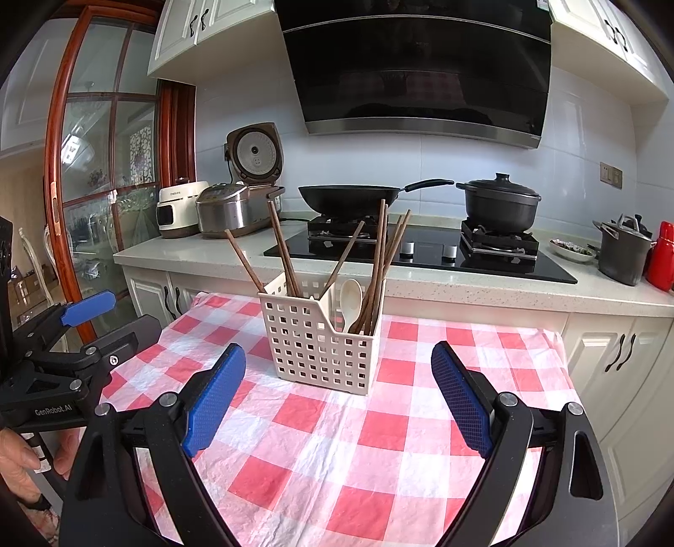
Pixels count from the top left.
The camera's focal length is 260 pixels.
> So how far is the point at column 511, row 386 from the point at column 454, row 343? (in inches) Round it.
5
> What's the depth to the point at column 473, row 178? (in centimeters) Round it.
87
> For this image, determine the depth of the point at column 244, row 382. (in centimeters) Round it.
36
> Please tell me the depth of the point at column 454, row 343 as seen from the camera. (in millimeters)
430
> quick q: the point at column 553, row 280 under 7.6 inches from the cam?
no
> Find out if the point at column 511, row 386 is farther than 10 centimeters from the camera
yes
